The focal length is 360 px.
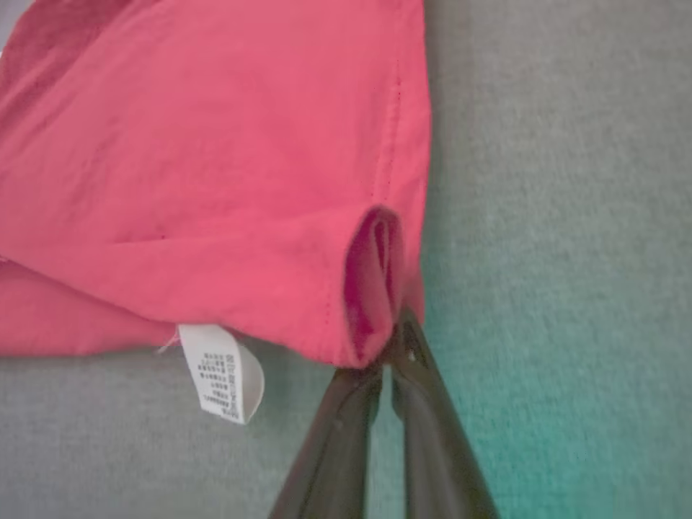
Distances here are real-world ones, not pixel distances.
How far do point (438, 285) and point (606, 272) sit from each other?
0.055 meters

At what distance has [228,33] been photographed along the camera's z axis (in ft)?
0.690

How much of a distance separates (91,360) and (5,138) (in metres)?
0.189

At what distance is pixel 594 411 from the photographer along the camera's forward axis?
0.322ft

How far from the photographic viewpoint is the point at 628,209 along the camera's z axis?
0.111 m

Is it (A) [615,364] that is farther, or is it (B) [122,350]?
(B) [122,350]

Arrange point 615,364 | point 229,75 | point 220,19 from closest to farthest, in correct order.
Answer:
point 615,364 < point 229,75 < point 220,19

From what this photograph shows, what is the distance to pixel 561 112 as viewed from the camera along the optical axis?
0.427 feet

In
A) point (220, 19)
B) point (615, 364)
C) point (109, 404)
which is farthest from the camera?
point (220, 19)

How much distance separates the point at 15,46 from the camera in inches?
10.53

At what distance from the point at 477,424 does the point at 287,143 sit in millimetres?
139

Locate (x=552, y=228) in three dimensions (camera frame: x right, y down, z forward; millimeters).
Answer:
(71, -11, 117)

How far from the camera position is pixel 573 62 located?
5.37 inches

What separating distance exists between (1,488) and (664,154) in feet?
1.040

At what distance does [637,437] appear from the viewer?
92mm

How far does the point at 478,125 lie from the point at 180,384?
0.158 metres

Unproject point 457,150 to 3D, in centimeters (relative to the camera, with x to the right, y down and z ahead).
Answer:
(4.3, -4.3, 13.8)

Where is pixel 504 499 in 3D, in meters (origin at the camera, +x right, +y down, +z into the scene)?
(0.049, 0.074, 0.099)

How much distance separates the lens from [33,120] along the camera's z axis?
0.815ft

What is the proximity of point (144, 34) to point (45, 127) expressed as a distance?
0.085 m

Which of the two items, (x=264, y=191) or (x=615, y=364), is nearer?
(x=615, y=364)

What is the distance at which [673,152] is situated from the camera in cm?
11.2
